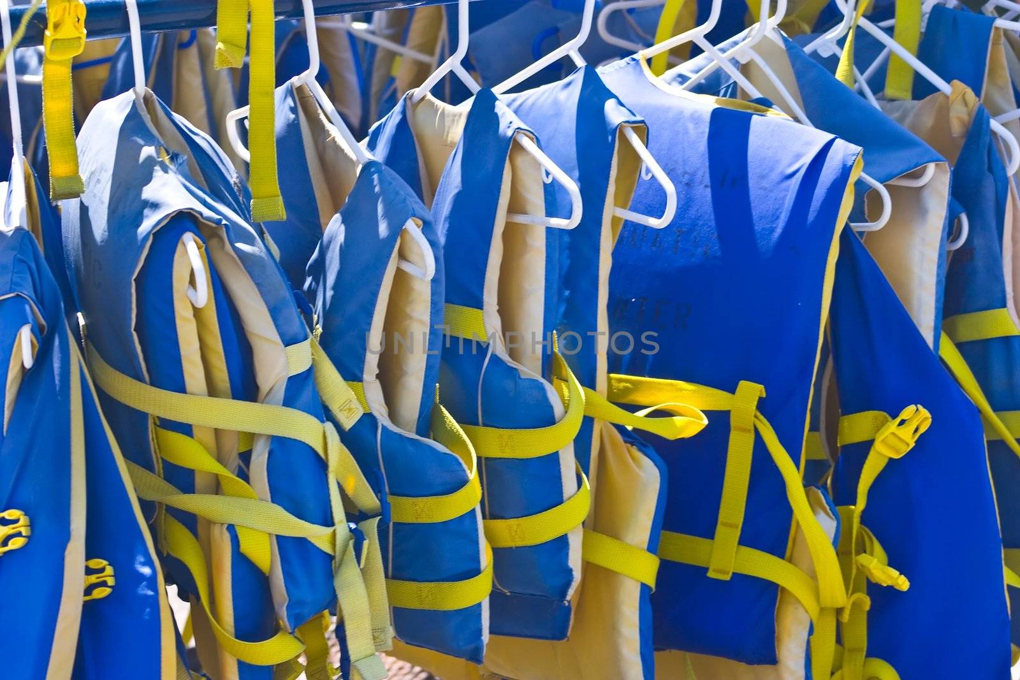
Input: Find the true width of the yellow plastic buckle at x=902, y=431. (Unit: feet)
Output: 0.1 feet.
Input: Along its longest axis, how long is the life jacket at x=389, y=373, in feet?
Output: 1.7 feet.
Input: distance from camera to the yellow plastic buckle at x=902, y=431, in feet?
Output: 5.3 feet.
